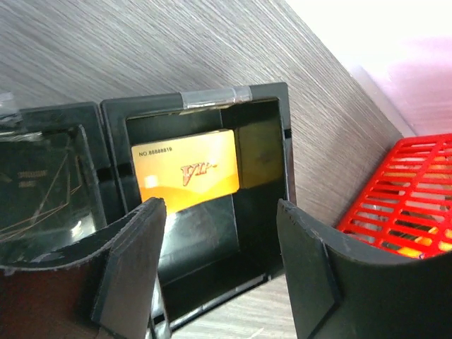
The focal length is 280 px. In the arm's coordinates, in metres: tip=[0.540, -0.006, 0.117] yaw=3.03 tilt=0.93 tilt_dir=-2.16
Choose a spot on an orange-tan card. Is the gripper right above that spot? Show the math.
Orange-tan card: pixel (188, 171)
Going straight down, the gripper lands at: (169, 187)
Gap right in the picture ~ 0.017 m
Gap up in the picture ~ 0.012 m
Picture right, in the arm's axes = (cos(yaw), sin(yaw)) = (cos(3.03), sin(3.03)) = (-0.994, 0.111)
Picture up, in the arm's axes = (-sin(yaw), cos(yaw)) = (-0.111, -0.994)
Move = gap right * picture right + gap up * picture up = 0.017 * (-0.994, 0.111) + 0.012 * (-0.111, -0.994) = (-0.018, -0.010) m
Goal = tip + move = (0.540, -0.006) + (-0.018, -0.010) = (0.522, -0.016) m
Length of the move = sqrt((-0.018)**2 + (-0.010)**2) = 0.021 m
Lined up (within 0.02 m)? 0.021 >= 0.02, so no
